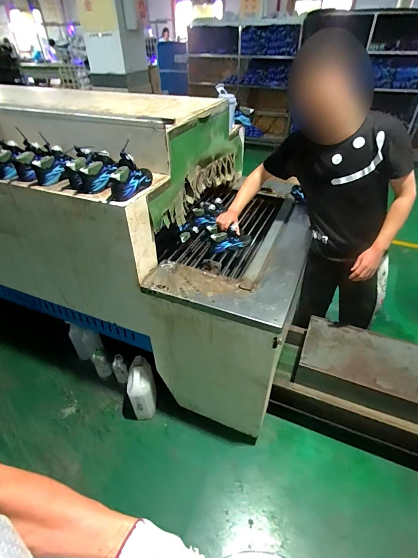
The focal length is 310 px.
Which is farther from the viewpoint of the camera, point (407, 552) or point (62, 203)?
point (407, 552)

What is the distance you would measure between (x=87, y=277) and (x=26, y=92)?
1.200 m

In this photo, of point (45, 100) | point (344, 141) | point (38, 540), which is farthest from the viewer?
point (45, 100)

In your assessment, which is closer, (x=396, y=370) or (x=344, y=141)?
(x=344, y=141)

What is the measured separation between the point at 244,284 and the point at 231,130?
2.827ft

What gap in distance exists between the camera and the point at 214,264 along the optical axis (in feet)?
3.662

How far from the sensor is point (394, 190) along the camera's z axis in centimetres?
111.3

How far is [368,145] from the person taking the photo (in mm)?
1051

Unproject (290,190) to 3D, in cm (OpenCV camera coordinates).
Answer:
(44.0, -48.3, 167.1)

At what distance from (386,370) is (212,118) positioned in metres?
1.290

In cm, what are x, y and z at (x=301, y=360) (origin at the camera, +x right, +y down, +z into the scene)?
(40.4, 35.7, 134.3)

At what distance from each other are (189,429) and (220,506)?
0.344 m

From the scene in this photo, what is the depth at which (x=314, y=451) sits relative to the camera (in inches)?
58.68

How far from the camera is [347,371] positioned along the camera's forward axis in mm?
1310

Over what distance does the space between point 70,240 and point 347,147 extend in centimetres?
104.1

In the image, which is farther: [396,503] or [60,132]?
[396,503]

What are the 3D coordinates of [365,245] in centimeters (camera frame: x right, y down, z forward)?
(64.4, -14.0, 126.8)

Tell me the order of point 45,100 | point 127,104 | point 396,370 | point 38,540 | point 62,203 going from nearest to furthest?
point 38,540 → point 62,203 → point 396,370 → point 127,104 → point 45,100

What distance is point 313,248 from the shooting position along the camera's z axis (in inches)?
52.57

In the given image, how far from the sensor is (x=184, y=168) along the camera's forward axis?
3.815 feet

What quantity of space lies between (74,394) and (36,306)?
53.8cm

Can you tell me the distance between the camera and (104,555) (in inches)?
15.34

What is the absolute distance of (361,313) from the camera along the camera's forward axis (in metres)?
1.451
